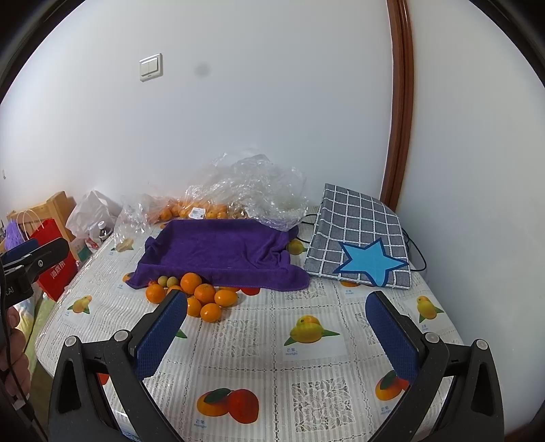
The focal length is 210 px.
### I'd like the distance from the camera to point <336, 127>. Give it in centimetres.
58.7 centimetres

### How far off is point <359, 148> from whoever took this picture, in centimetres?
62.2 centimetres

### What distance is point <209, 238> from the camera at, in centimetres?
54.4 centimetres

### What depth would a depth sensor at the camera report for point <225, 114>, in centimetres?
56.1 centimetres

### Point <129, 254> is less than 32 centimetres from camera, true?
no

